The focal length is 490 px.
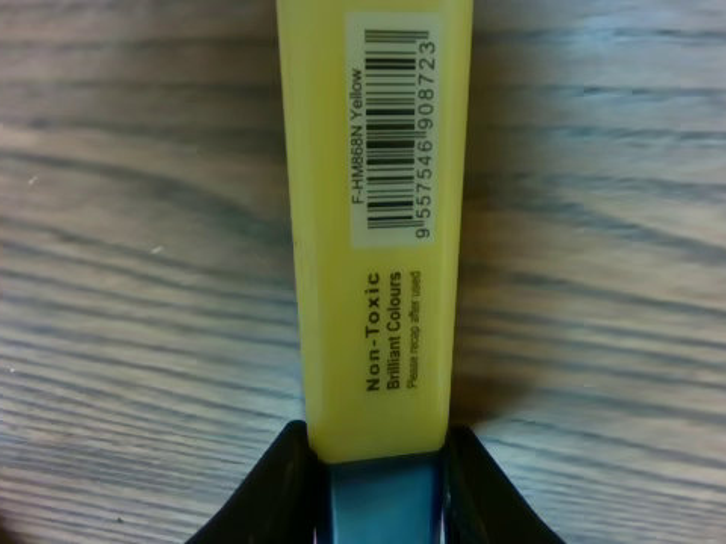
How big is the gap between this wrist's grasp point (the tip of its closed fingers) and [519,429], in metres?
0.03

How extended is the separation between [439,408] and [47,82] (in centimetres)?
8.6

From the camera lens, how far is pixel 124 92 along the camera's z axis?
0.277 feet

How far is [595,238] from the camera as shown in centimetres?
8.0

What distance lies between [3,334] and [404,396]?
3.48 inches

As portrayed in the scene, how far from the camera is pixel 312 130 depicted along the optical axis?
64mm

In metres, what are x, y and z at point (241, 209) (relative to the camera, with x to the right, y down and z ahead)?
(-0.022, -0.011, 0.089)

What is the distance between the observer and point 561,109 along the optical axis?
0.07m

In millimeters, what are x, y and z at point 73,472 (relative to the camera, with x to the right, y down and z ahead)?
(-69, 48, 119)

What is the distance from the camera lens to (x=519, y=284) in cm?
8.5

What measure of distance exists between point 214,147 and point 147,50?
0.02m

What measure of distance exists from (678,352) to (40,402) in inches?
5.23

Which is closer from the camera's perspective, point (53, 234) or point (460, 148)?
point (460, 148)

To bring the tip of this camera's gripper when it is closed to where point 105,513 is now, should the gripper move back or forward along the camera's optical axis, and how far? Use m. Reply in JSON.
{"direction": "forward", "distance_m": 0.028}

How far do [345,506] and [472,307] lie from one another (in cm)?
4.0

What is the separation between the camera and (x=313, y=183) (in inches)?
2.61

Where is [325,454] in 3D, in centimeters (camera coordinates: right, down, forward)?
(-0.6, 2.9, 7.9)

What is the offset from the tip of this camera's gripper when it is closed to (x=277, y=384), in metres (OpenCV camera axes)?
(-0.022, -0.011, 0.006)

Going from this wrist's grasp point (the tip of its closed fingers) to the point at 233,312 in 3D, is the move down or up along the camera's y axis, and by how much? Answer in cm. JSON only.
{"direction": "up", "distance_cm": 2.7}

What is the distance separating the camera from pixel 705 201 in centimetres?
7.6

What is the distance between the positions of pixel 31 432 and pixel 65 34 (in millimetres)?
88

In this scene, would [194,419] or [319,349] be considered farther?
[194,419]

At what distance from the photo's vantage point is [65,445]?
0.382 ft

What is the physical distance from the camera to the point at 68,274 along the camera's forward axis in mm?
99
